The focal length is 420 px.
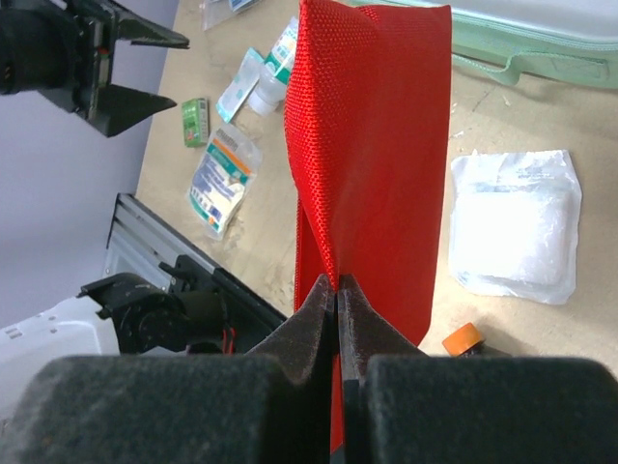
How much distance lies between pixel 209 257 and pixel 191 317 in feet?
0.348

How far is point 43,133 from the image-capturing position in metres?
0.587

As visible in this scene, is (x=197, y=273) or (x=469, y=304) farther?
(x=197, y=273)

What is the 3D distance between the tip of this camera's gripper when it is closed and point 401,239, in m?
0.034

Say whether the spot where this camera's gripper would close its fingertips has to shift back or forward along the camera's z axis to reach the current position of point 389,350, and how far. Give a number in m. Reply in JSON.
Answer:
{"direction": "back", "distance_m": 0.069}

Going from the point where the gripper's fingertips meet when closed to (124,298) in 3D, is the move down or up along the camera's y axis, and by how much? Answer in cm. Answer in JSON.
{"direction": "down", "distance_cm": 4.7}

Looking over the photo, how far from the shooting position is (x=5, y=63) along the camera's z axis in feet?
0.997

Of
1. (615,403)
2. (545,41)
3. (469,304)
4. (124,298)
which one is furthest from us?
(124,298)

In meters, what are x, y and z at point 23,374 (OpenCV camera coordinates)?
(-0.234, 0.117, 0.357)

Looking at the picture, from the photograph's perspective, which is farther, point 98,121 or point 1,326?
point 1,326

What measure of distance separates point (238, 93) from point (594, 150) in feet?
1.252

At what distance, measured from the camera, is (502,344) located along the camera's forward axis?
0.318m

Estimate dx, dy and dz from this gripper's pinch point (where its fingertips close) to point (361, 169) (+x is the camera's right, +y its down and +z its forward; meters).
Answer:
(0.006, -0.036, -0.024)

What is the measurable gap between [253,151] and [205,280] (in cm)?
17.8

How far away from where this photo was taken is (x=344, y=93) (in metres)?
0.109

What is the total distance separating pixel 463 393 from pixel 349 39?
0.098m

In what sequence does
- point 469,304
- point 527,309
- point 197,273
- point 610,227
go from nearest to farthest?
point 610,227 → point 527,309 → point 469,304 → point 197,273

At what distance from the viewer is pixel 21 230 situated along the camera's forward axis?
0.620 meters

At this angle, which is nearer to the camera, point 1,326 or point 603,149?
point 603,149

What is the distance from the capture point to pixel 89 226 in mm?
687

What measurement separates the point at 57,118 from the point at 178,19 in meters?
0.212

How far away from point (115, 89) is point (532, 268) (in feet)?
1.285

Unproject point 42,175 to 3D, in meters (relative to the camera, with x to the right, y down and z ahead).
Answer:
(-0.368, -0.078, 0.608)

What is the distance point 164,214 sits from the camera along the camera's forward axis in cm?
62.5

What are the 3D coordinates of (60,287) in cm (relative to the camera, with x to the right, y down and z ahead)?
(-39.6, 8.9, 69.6)

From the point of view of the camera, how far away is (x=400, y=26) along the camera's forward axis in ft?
0.406

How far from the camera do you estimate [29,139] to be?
1.897ft
